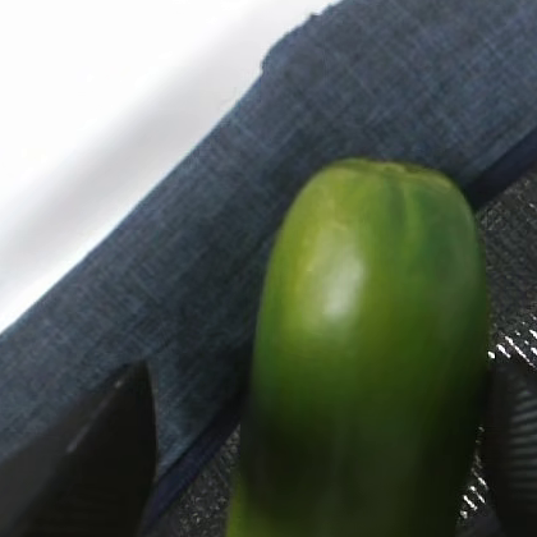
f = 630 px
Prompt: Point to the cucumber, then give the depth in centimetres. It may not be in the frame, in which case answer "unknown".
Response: [361, 367], 10.8 centimeters

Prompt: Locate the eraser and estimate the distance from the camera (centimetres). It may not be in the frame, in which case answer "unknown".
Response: unknown

